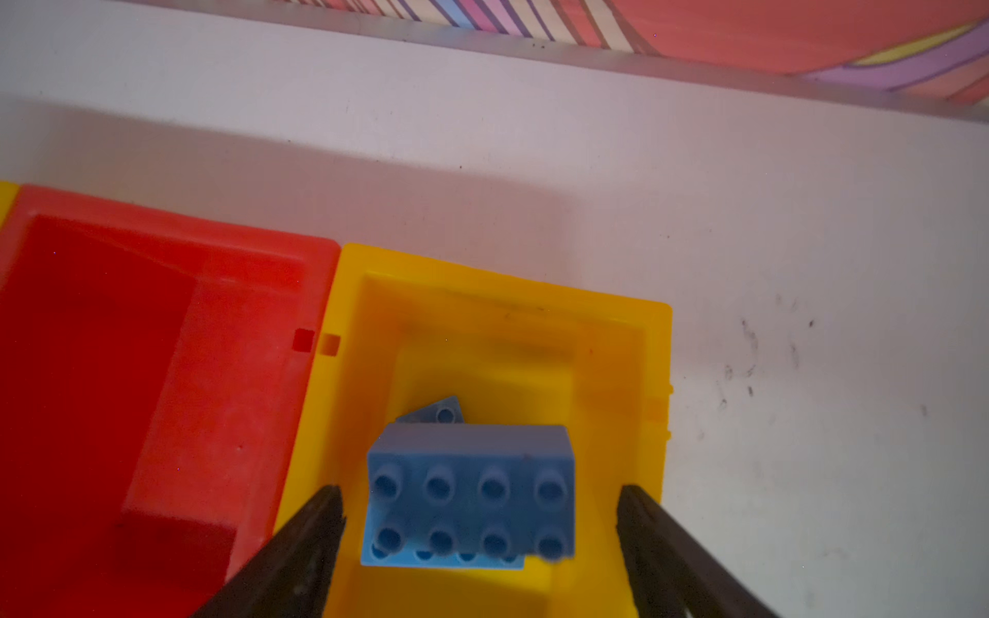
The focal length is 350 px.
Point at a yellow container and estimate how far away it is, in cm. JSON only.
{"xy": [506, 357], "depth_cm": 19.0}
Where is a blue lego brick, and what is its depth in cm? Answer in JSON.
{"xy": [472, 487], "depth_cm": 8.5}
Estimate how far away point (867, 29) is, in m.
0.222
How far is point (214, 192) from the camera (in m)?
0.215
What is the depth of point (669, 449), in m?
0.188
